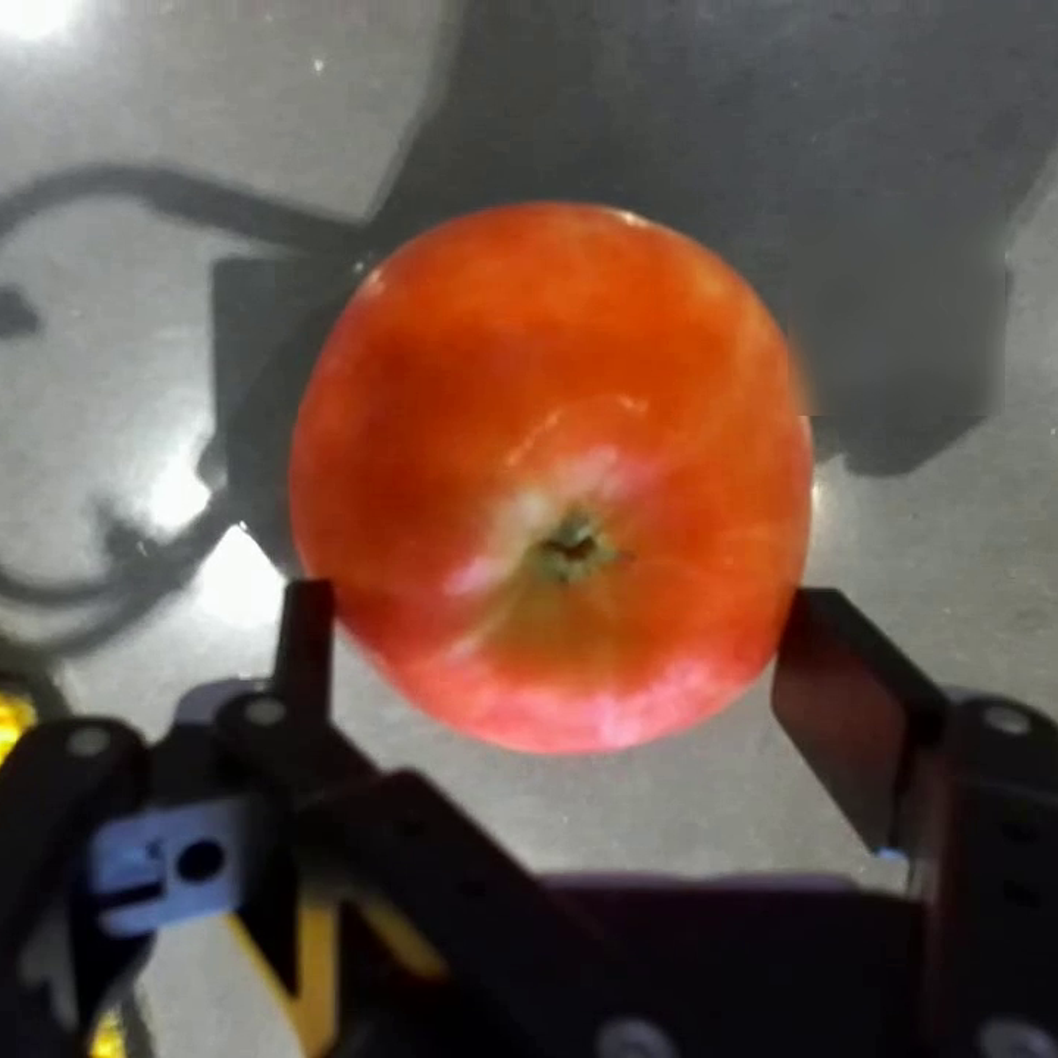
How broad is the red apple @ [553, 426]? 2.9 inches
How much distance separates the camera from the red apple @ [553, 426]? 5.4 inches
